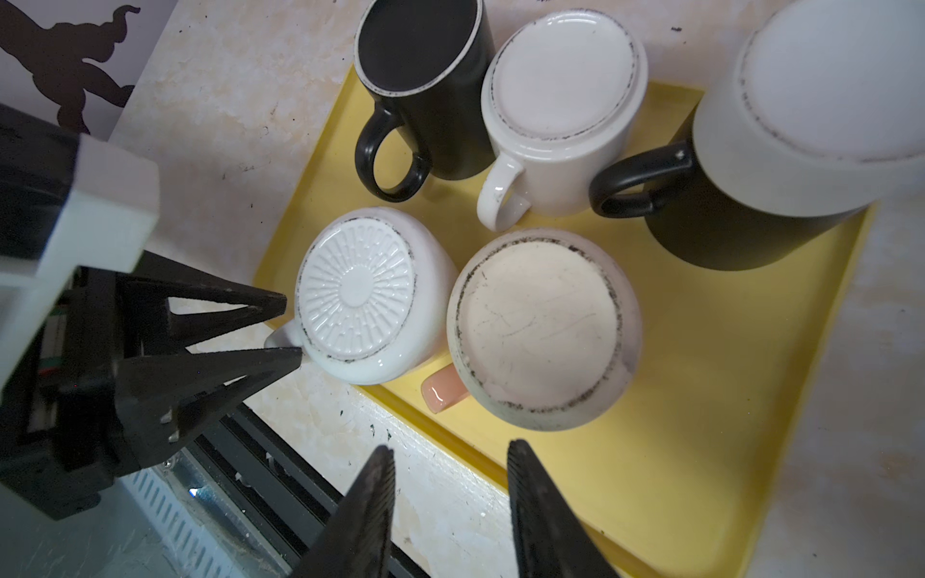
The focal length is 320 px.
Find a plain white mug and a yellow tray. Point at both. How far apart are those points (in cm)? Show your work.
Plain white mug: at (560, 75), depth ≈ 16.4 cm
Yellow tray: at (701, 400), depth ≈ 18.4 cm
Gap in the image plane ≈ 18.4 cm
Depth gap = 18.4 - 16.4 = 2.0 cm
Straight-line distance = √(gap in the image plane² + depth gap²) = √(18.4² + 2.0²) = 18.5 cm
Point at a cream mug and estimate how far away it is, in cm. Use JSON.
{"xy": [541, 325], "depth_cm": 13.4}
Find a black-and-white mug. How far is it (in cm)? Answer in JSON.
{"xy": [801, 125], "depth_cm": 10.9}
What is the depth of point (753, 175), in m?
0.123
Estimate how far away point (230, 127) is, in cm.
37.5
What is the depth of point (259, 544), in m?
0.259
